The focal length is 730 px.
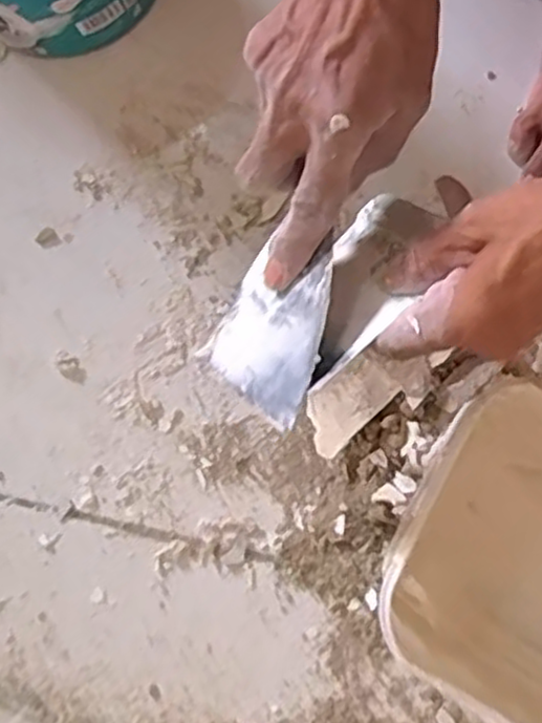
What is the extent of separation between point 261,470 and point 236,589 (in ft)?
0.21

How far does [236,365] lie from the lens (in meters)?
0.37

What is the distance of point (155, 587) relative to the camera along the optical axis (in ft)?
1.57

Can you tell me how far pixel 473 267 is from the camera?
0.29 meters

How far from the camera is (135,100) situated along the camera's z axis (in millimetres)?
509

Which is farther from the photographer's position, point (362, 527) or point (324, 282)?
point (362, 527)

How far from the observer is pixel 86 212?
1.680 feet

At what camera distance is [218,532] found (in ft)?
1.55

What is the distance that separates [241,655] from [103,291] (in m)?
0.23

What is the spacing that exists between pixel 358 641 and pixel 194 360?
184 mm

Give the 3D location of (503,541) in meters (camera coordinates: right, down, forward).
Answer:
(0.131, 0.096, 0.429)

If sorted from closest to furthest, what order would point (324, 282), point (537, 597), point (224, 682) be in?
point (324, 282)
point (537, 597)
point (224, 682)

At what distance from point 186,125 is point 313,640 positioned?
0.33 metres

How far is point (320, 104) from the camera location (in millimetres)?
287

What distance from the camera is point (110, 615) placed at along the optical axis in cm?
48.2

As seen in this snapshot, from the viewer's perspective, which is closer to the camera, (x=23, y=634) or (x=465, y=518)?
(x=465, y=518)

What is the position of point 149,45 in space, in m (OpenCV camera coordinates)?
(-0.091, -0.230, 0.517)

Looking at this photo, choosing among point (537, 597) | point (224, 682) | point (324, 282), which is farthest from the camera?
point (224, 682)

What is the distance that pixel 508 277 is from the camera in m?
0.28

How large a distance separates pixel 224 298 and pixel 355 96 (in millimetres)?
224

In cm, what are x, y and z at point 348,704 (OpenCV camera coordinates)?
(4.6, 17.7, 45.3)

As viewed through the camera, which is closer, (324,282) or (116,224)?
(324,282)

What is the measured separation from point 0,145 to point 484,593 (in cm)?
42.2
